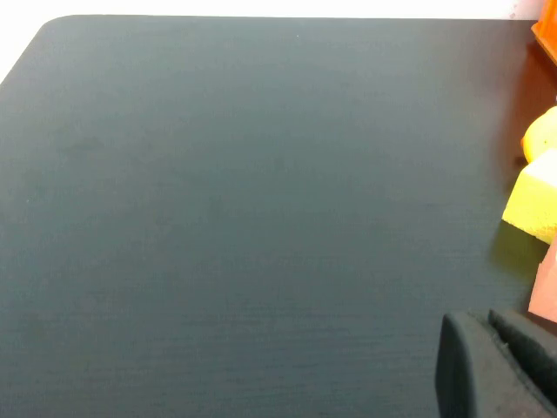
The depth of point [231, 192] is 320 millimeters.
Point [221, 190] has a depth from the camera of 320 millimeters.
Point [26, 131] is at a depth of 364 millimeters.
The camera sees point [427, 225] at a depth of 302 millimeters.
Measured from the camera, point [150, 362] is 231 millimeters away.
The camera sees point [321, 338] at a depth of 242 millimeters.
